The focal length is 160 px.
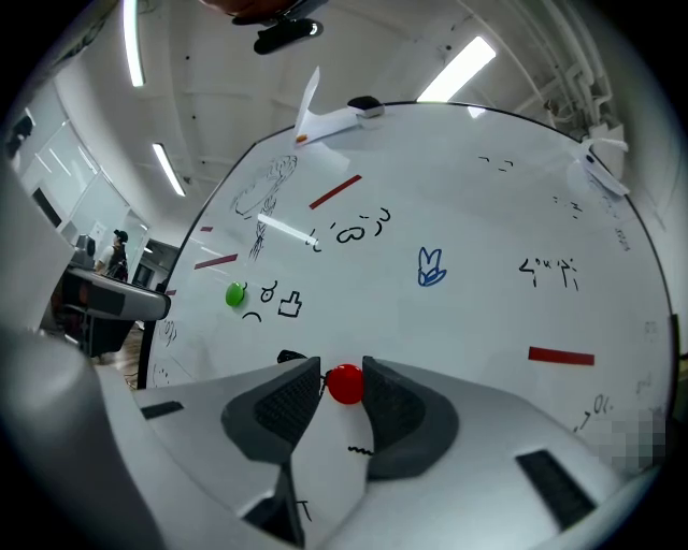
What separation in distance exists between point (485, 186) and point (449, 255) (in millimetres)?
119

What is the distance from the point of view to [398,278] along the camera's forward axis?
13.2 cm

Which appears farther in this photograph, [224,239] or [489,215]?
[224,239]

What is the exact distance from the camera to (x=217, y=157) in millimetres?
2217

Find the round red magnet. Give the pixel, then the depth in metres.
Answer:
[344,384], 0.104 metres

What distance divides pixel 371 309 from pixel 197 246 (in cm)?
36.7

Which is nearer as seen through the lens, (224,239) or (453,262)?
(453,262)

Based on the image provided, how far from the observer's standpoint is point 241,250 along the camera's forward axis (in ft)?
0.68

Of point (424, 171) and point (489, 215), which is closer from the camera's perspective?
point (489, 215)

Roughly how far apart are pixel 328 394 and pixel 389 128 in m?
0.42

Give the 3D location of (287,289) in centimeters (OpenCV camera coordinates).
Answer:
(-5.7, 1.3, 15.9)

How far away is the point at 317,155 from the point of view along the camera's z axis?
0.858ft

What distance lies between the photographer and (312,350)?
128mm

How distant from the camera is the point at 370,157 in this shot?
0.21m

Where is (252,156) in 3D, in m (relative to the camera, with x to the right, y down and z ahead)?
(-0.282, -0.371, 0.393)

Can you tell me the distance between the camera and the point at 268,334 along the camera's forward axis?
0.15m

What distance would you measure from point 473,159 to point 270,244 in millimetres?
307

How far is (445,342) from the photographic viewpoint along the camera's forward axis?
103 mm
